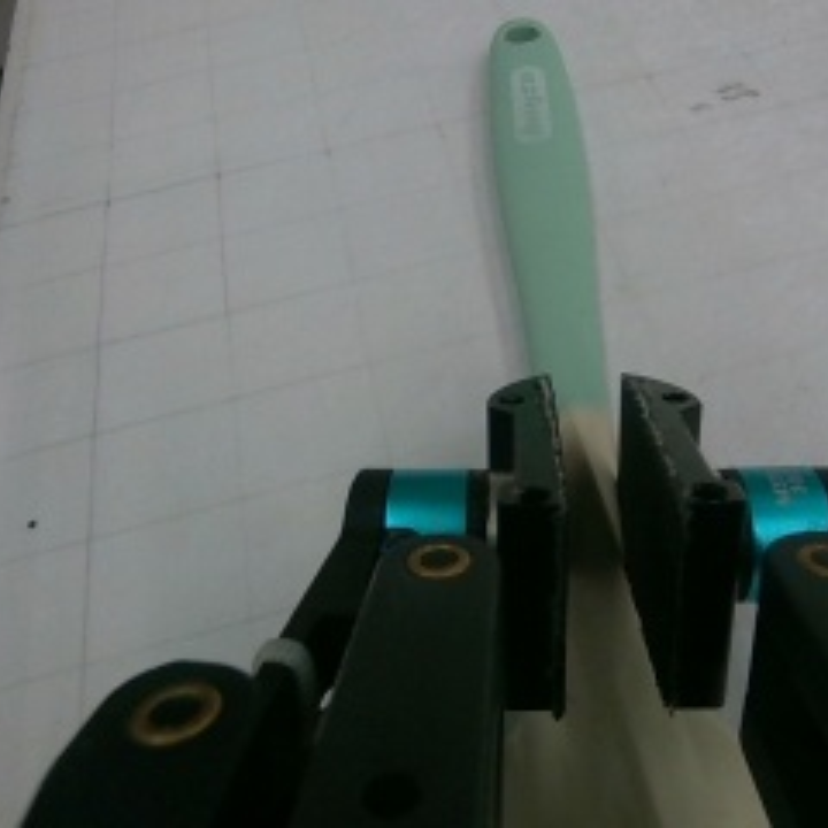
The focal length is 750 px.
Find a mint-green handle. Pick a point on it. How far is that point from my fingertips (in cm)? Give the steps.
Where the fingertips would meet: at (570, 456), depth ≈ 11.2 cm
Mint-green handle: at (539, 150), depth ≈ 14.9 cm
Forward = object depth - fingertip depth = 14.9 - 11.2 = 3.7 cm
Right of the fingertips ≈ -0.3 cm
Down from the fingertips ≈ -5.8 cm
Distance = √(forward² + right² + down²) = √(3.7² + (-0.3)² + (-5.8)²) = 6.9 cm
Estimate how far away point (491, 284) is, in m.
0.138
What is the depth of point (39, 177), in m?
0.165
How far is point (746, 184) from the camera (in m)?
0.147
